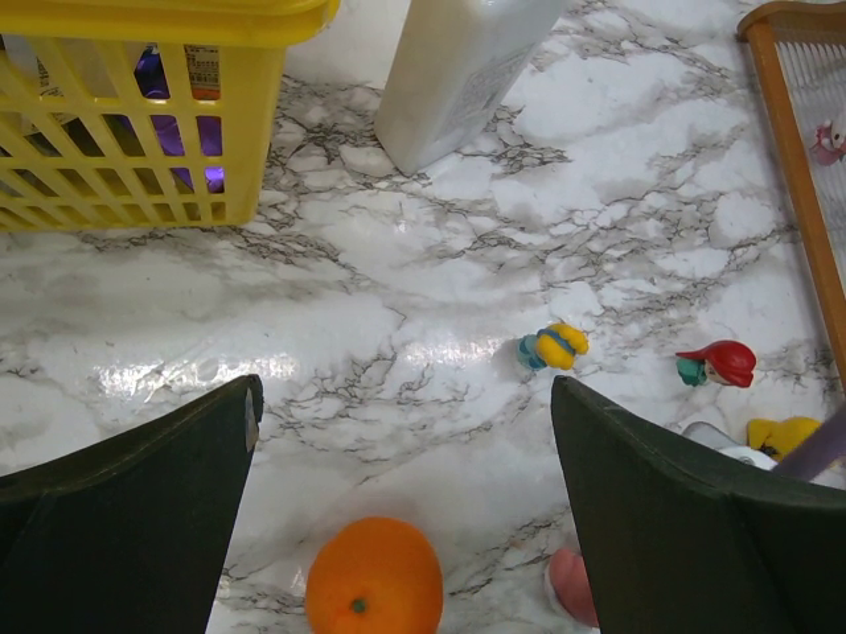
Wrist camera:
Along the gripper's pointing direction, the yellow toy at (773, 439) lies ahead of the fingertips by 100 mm.
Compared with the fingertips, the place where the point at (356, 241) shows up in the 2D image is higher.
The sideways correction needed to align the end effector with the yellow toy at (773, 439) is 270 mm to the right.
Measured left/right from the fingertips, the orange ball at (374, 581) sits 20 mm to the left.
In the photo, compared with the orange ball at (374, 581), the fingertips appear higher.
